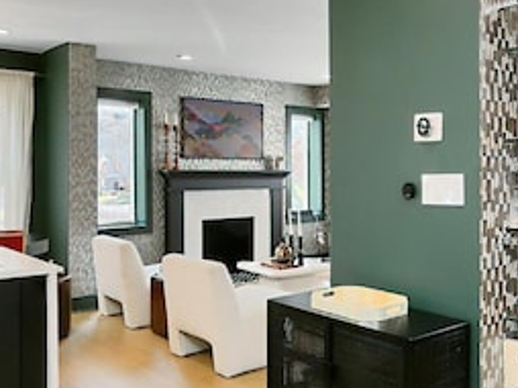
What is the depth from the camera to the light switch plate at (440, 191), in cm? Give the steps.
Opposite edges: (420, 189), (464, 189)
Physical span across the view ≈ 18.8 cm
Apparent span = 464 - 420 = 44 px
Focal length ≈ 630 px
Depth = focal length · physical span / apparent span = 630 · 18.8 / 44 = 269.2 cm
